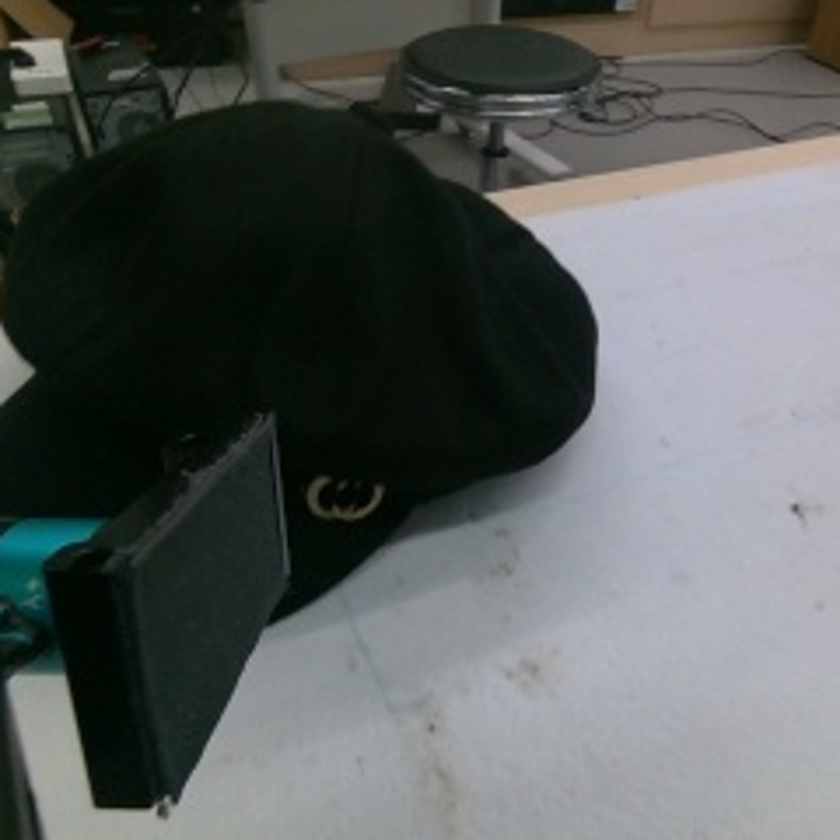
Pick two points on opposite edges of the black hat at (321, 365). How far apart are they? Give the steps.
Physical size ≈ 18.9 cm
Endpoints: (2, 302), (583, 417)
Size in pixels = sqrt((583 - 2)^2 + (417 - 302)^2) = 592 px
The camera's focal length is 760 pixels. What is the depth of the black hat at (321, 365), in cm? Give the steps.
Depth = focal length * physical size / size in pixels = 760 * 18.9 / 592 = 24.3 cm
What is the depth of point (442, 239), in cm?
25.0
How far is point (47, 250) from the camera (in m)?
0.24
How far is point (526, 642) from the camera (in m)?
0.24
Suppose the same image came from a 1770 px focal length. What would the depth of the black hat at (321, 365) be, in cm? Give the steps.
Depth = focal length * physical size / size in pixels = 1770 * 18.9 / 592 = 56.5 cm
